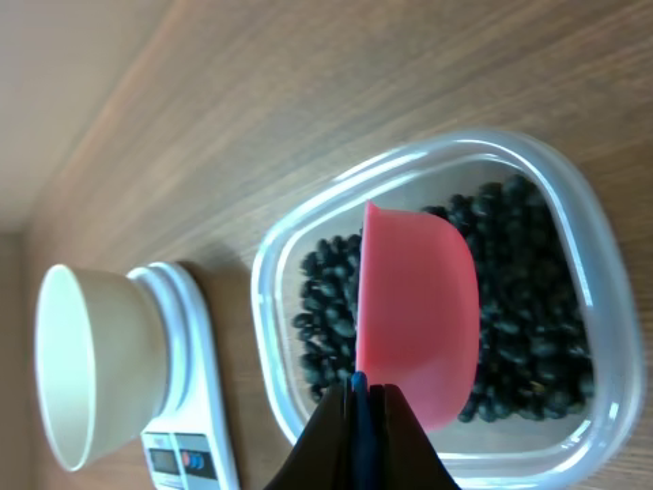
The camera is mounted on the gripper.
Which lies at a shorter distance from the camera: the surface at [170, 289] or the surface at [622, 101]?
The surface at [622, 101]
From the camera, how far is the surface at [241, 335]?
Approximately 15 inches
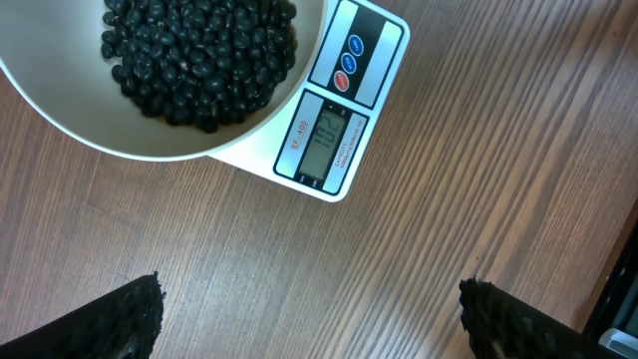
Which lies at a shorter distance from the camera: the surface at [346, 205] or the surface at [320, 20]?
The surface at [320, 20]
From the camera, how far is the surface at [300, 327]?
Approximately 11 inches
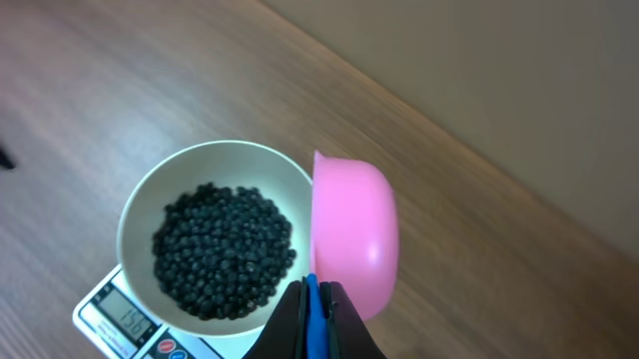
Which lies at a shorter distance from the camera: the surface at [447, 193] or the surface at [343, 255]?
The surface at [343, 255]
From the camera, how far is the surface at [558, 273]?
Approximately 16 inches
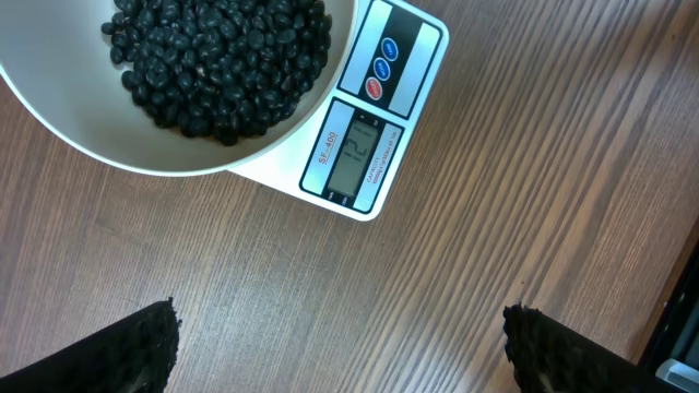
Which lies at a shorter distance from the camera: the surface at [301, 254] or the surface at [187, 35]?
The surface at [187, 35]
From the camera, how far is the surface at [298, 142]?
Approximately 10 inches
